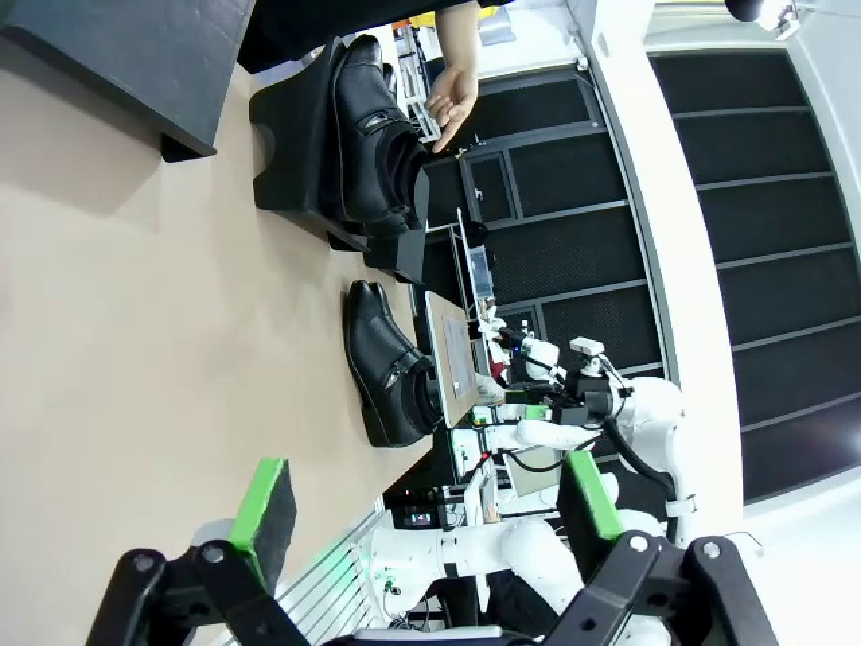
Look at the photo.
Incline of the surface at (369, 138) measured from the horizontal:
81°
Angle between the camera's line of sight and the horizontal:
10°
